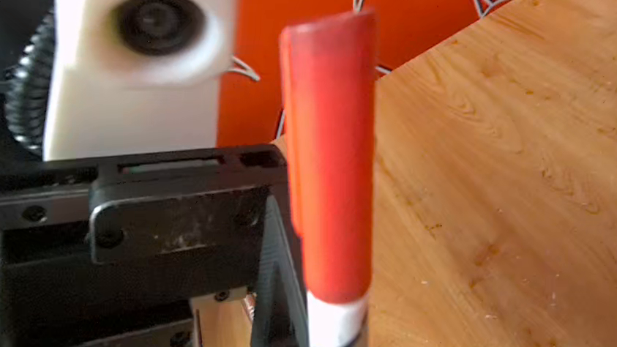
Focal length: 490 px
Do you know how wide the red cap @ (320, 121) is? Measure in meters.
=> About 0.012 m
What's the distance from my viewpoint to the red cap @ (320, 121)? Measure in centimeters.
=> About 6.4 cm
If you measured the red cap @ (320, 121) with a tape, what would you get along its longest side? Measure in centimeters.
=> About 3.9 cm
